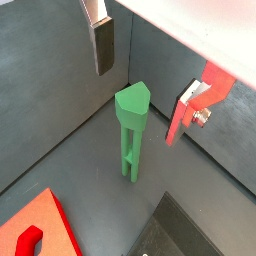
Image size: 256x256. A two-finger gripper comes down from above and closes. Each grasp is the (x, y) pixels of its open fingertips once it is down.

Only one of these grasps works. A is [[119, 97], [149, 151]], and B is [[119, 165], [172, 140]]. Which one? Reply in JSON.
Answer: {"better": "A", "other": "misses"}

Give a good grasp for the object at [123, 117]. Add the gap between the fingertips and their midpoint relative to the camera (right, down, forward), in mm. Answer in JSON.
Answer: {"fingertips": [[107, 118], [156, 123]], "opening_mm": 64, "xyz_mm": [9, -8, 208]}

